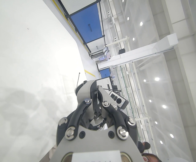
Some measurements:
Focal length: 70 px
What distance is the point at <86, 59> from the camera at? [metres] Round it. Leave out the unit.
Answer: 2.79
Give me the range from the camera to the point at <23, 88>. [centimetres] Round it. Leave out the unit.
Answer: 16
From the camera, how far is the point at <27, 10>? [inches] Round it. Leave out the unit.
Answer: 8
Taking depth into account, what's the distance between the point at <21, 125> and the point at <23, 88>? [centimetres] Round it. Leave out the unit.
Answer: 8
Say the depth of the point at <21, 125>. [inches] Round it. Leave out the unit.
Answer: 6
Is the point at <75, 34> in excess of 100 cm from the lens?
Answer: Yes
